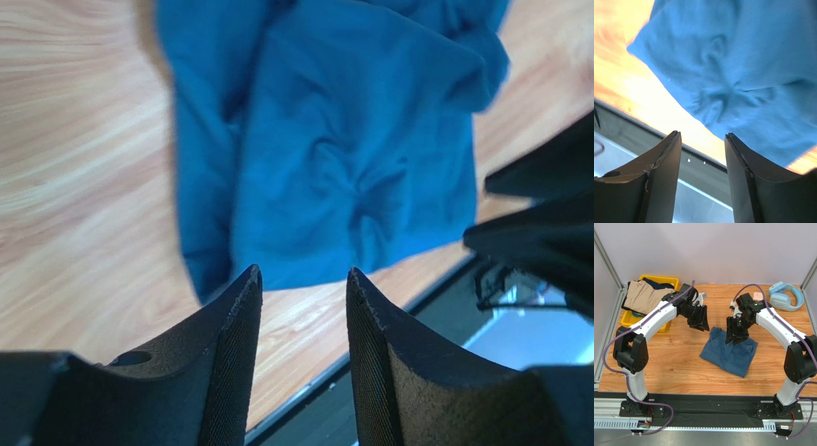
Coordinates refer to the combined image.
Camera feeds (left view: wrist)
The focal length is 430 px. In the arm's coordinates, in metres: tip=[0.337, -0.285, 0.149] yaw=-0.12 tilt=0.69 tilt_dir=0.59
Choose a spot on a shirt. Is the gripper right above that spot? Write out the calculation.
Shirt: at (344, 126)
Where the gripper would land: (186, 168)
Offset right in the picture ≈ 0.089 m
Offset up in the picture ≈ 0.020 m
Picture right, in the arm's axes = (cos(yaw), sin(yaw)) = (cos(-0.12), sin(-0.12)) = (0.993, -0.120)
Picture up, in the arm's axes = (-sin(yaw), cos(yaw)) = (0.120, 0.993)
Move = offset right × picture right + offset up × picture up = 0.089 × (0.993, -0.120) + 0.020 × (0.120, 0.993) = (0.091, 0.009) m
Target = tip + move = (0.337, -0.285) + (0.091, 0.009) = (0.428, -0.276) m
Length of the move = √(0.091² + 0.009²) = 0.091 m
Lined up (within 0.02 m)? 0.091 ≥ 0.02, so no
